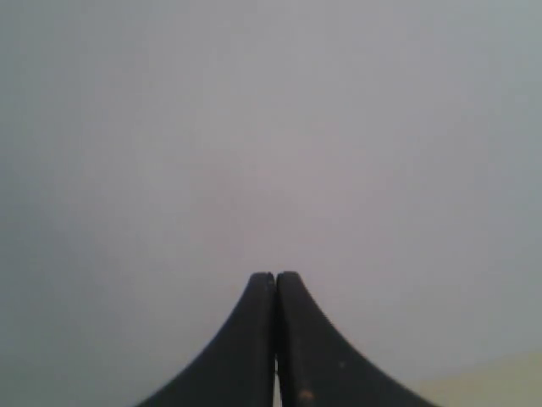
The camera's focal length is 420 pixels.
Q1. How far is the spot at pixel <69, 214> from me, looking through this camera?
A1. ~21.5 inches

Q2. Where along the depth axis is the spot at pixel <184, 139>, counting from the camera?
A2. ~20.1 inches

Q3. nearer the camera? the spot at pixel <472, 28> or the spot at pixel <356, 276>
A3. the spot at pixel <472, 28>

Q4. How far back from the lens is the spot at pixel <244, 96>?
A4. ~19.5 inches

Q5. The spot at pixel <184, 139> to the spot at pixel <395, 165>, how far?
A5. ~10.3 inches

Q6. distance the spot at pixel <69, 214> and the spot at pixel <244, 96>
A6. ~10.9 inches

Q7. depth from camera for the spot at pixel <185, 82>
A7. ~19.4 inches

